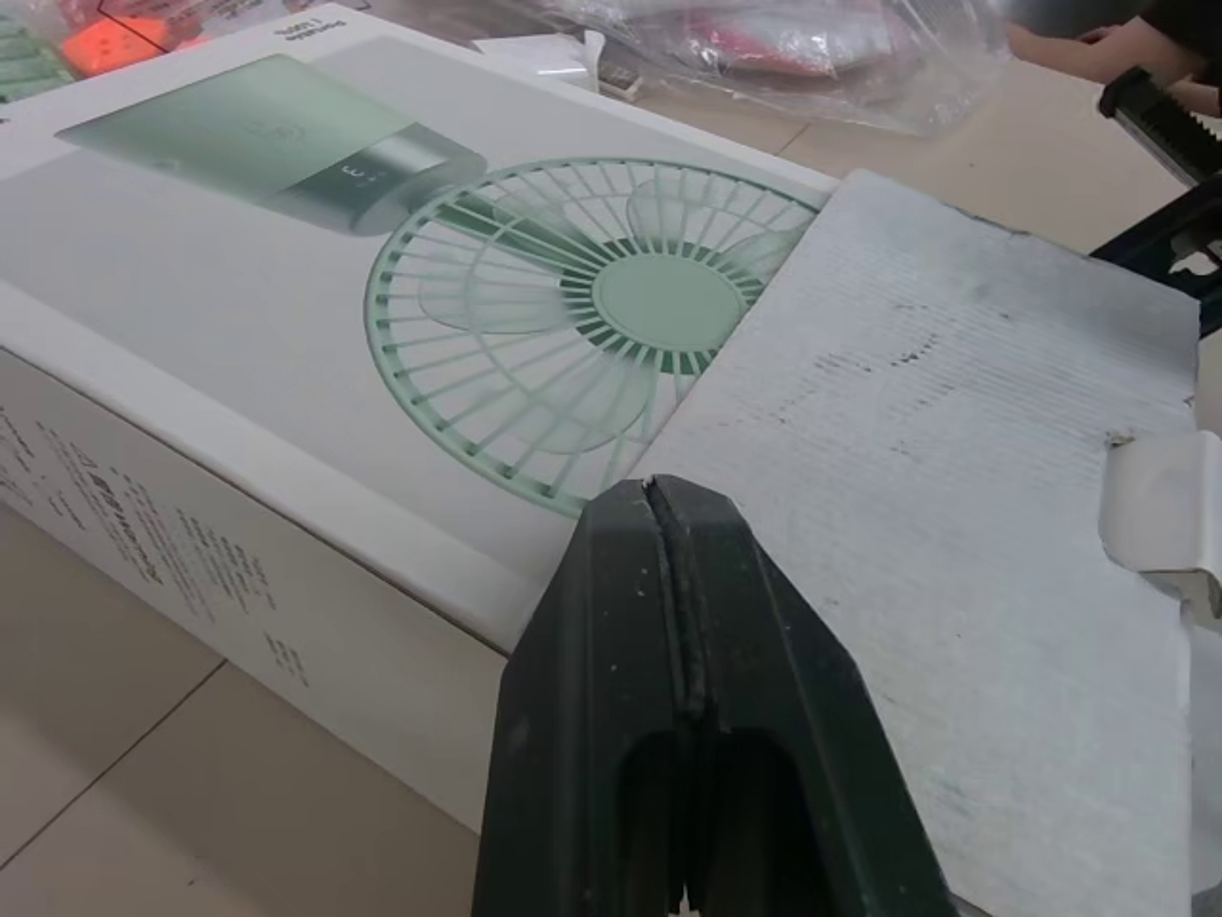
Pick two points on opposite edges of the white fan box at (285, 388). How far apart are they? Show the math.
True size: about 16.8 cm
Opposite edges: (162, 610), (473, 51)
Apparent size = sqrt((473 - 162)^2 + (610 - 51)^2) = 640 px
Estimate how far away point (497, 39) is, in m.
0.390
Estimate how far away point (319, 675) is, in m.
0.144
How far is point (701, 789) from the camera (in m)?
0.062
